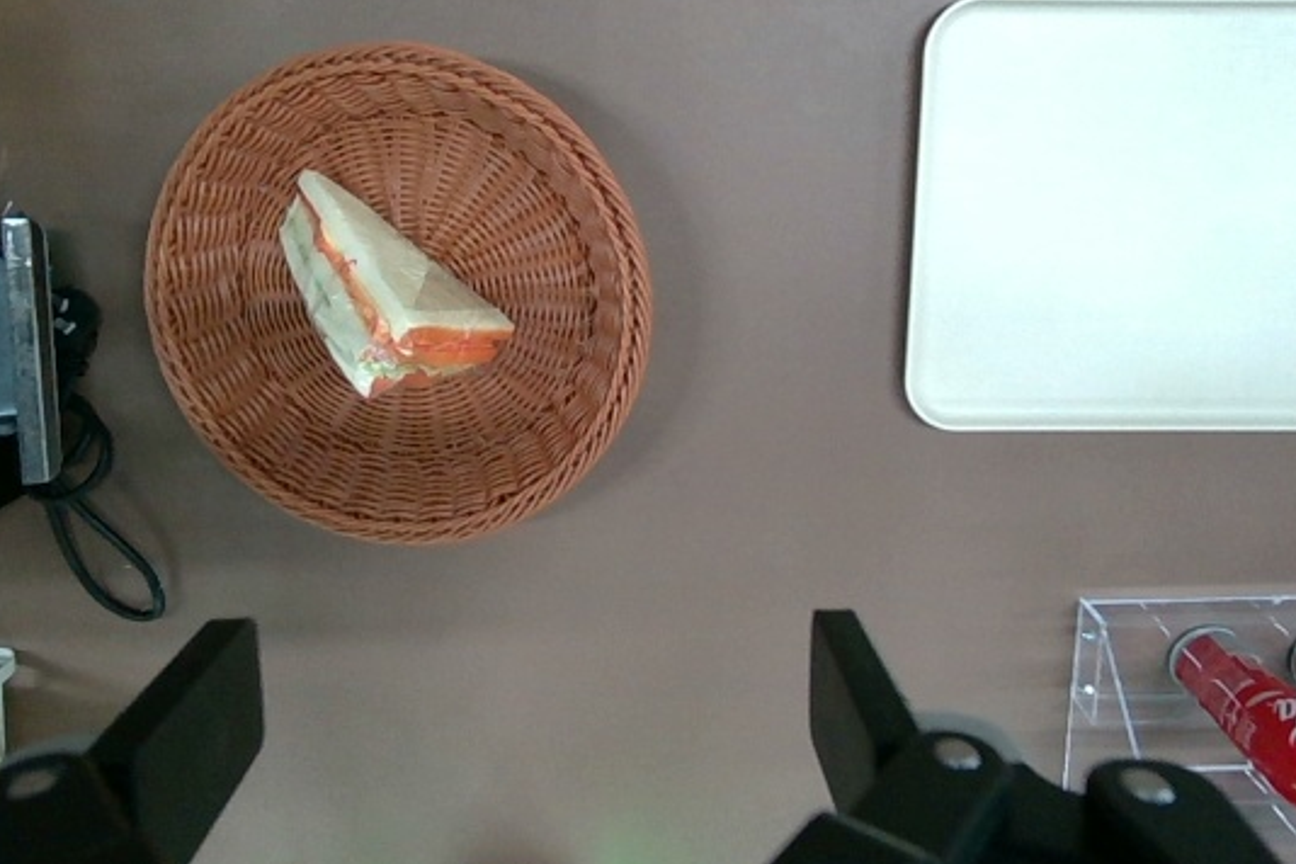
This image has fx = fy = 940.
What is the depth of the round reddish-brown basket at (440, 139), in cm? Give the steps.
Real span ≈ 29.0 cm
Edge pixels: (146, 293), (649, 293)
Apparent span = 649 - 146 = 503 px
Depth = focal length * real span / apparent span = 940 * 29.0 / 503 = 54.2 cm
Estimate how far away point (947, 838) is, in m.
0.09
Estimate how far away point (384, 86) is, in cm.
52.9
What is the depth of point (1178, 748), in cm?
65.5
